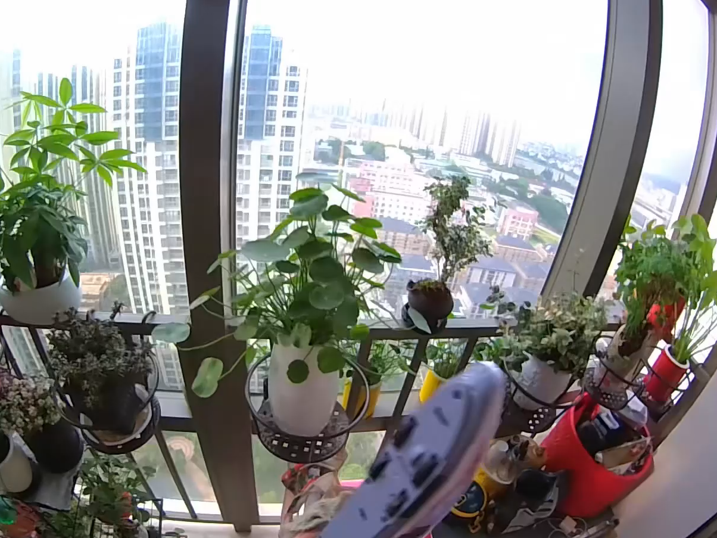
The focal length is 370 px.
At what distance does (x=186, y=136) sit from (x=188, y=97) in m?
0.059

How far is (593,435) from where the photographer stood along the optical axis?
0.857 metres

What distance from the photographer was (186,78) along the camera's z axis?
0.428m

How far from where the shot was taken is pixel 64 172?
0.516m

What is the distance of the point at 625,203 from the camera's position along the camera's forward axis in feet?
2.357

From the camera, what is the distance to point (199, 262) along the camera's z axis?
0.558 metres

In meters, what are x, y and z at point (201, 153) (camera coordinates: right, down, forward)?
(-0.226, -0.173, 0.484)

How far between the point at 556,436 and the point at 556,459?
0.290 ft

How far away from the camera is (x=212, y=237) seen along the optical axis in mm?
555

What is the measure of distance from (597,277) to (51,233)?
116.1 cm

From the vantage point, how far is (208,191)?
514 millimetres

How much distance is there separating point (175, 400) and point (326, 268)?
0.596 meters

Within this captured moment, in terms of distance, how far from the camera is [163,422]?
0.780 metres

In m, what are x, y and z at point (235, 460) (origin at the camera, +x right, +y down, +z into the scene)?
(-0.325, 0.518, 0.858)

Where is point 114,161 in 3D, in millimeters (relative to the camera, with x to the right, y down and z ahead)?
(-405, -190, 500)

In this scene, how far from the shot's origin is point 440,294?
70.7cm
